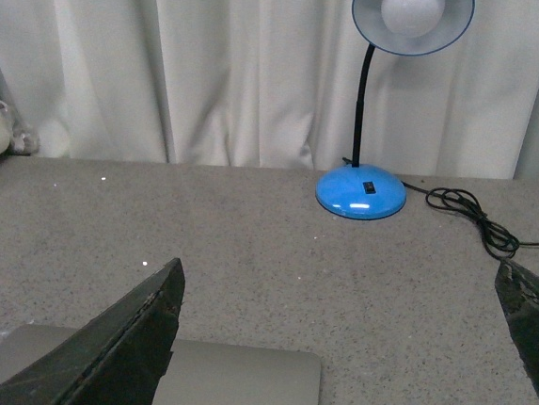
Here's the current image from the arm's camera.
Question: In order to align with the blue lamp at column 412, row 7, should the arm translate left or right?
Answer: Right.

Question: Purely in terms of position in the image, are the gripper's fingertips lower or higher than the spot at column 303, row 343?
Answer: Higher.

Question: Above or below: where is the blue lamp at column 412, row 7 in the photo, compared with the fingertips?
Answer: Above.

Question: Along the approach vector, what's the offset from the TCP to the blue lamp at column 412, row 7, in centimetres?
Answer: 31.0 cm.

